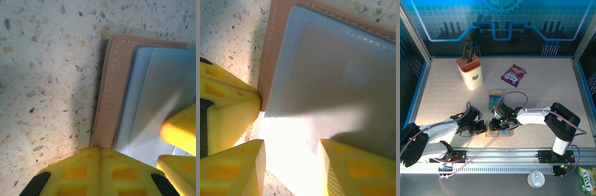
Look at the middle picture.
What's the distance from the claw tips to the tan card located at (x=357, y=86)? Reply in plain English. Straight-line range from the fingertips to the tan card located at (x=357, y=86): 41 millimetres.
